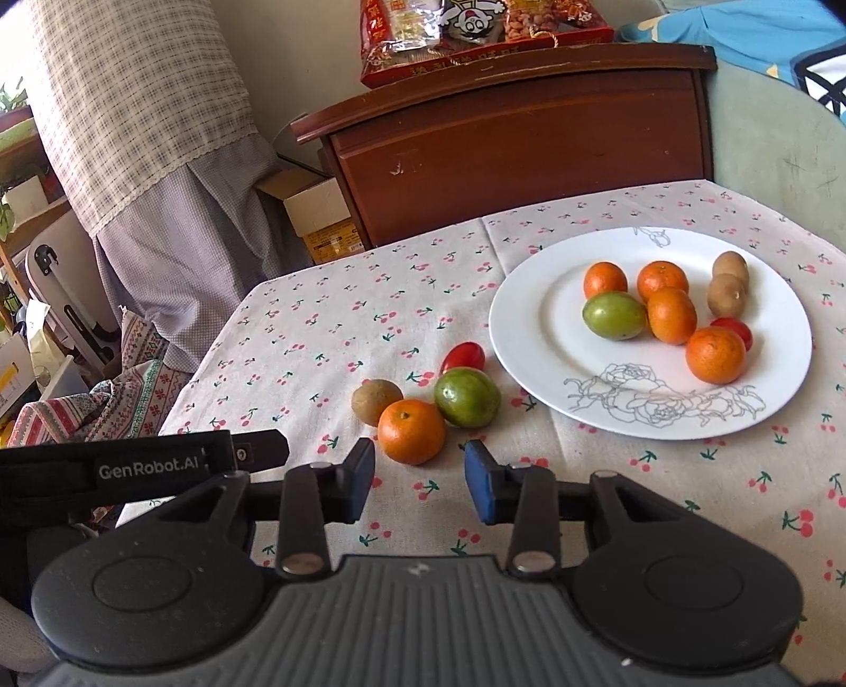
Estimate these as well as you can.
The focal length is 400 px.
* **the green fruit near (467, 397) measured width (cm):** 3.3
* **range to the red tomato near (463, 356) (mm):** 213
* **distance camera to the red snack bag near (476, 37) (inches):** 17.0
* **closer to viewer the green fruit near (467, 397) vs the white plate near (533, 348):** green fruit
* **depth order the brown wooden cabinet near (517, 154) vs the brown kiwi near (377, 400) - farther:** brown wooden cabinet
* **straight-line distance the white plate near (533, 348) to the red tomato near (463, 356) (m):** 0.039
